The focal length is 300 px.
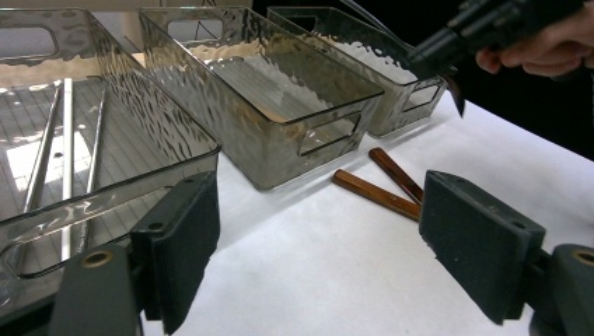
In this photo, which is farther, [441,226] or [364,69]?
[364,69]

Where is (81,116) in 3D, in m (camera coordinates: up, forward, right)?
(0.051, 0.299, -0.212)

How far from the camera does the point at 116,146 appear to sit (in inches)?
11.04

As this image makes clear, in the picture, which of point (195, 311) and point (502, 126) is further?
point (502, 126)

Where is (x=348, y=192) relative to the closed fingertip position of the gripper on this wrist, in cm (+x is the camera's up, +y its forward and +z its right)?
(-1.8, 19.0, 4.2)

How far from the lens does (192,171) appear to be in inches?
7.35

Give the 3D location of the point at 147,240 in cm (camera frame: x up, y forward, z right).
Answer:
(-1.5, 6.4, -3.1)

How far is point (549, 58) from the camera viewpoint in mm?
248

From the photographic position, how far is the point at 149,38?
34.7 cm

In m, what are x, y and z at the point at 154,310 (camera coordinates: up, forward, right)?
(-0.032, 0.068, -0.032)

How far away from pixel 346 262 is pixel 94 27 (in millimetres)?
338

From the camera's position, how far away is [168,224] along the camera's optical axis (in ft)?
0.220

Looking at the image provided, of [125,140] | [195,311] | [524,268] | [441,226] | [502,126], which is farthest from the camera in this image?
[502,126]

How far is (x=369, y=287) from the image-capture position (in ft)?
0.749

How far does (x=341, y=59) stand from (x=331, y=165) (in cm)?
14.7

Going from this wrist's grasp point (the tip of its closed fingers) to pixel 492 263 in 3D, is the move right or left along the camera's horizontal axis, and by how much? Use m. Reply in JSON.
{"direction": "right", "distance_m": 0.036}

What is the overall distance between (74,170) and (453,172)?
394 millimetres

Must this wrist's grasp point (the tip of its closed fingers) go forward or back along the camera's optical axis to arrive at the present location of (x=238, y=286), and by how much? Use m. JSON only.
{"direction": "forward", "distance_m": 0.095}

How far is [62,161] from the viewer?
25.3cm

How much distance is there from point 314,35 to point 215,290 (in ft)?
1.112

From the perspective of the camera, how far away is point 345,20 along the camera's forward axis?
0.543 m

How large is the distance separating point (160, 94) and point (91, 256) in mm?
202

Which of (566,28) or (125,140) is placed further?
(125,140)

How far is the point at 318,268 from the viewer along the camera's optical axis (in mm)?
231

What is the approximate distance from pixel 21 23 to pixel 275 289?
33.9cm

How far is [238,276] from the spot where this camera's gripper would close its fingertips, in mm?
133

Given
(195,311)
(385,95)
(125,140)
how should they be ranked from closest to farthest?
(195,311)
(125,140)
(385,95)
